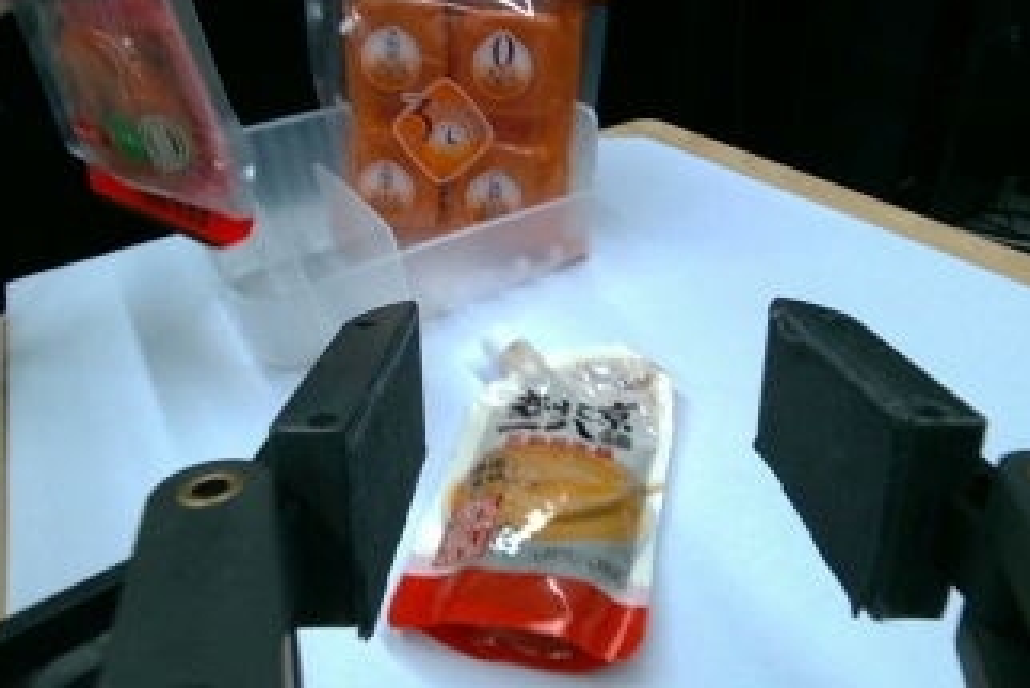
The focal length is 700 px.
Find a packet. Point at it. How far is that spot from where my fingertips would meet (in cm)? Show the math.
Where the fingertips would meet: at (591, 345), depth ≈ 11.2 cm
Packet: at (526, 580), depth ≈ 23.0 cm
Forward = object depth − fingertip depth = 23.0 − 11.2 = 11.8 cm
Right of the fingertips ≈ -1.2 cm
Down from the fingertips ≈ 8.5 cm
Distance = √(forward² + right² + down²) = √(11.8² + (-1.2)² + 8.5²) = 14.6 cm
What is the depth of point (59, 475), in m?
0.31
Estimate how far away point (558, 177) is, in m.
0.43
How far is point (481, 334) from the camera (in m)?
0.39
